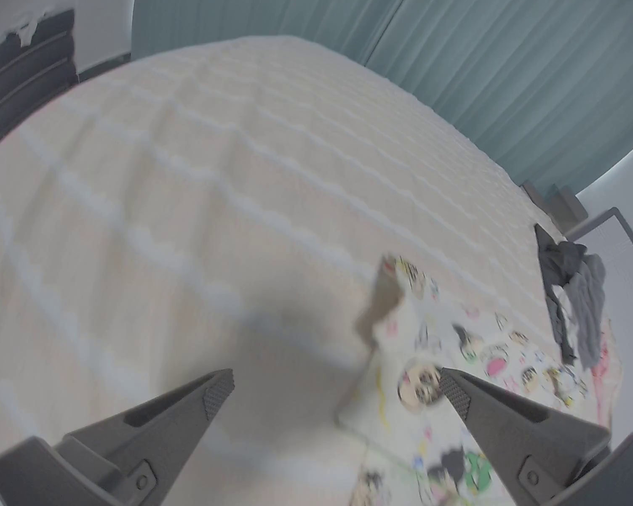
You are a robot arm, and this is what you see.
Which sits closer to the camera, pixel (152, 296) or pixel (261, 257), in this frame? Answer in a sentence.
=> In this photo, of pixel (152, 296) and pixel (261, 257), the one closer to the camera is pixel (152, 296).
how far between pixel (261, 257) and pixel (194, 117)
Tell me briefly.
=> The Euclidean distance from pixel (261, 257) to pixel (194, 117) measures 19.5 centimetres.
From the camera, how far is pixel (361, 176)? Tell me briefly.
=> Pixel (361, 176) is at a depth of 25.8 centimetres.
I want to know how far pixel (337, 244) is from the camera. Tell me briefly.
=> The z-distance from the camera to pixel (337, 244) is 18.8 centimetres.
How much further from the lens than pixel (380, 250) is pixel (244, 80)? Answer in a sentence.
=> Behind pixel (380, 250), at a greater camera distance, sits pixel (244, 80), by 10.1 centimetres.
